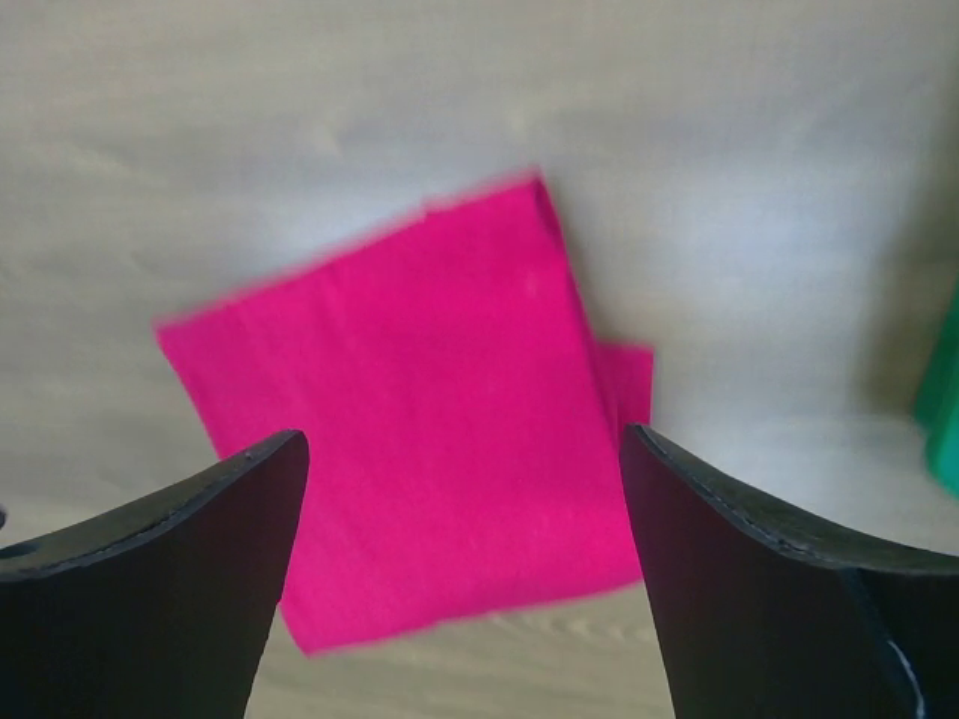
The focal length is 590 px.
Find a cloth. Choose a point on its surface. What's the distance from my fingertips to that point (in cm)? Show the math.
Where the fingertips would meet: pixel (461, 440), depth ≈ 14.9 cm
Cloth: pixel (460, 405), depth ≈ 32.0 cm
Forward = object depth - fingertip depth = 32.0 - 14.9 = 17.1 cm
Right of the fingertips ≈ -0.6 cm
Down from the fingertips ≈ 0.3 cm
Distance = √(forward² + right² + down²) = √(17.1² + (-0.6)² + 0.3²) = 17.1 cm
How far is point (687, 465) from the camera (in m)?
0.111
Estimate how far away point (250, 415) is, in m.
0.346
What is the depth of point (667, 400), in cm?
30.7
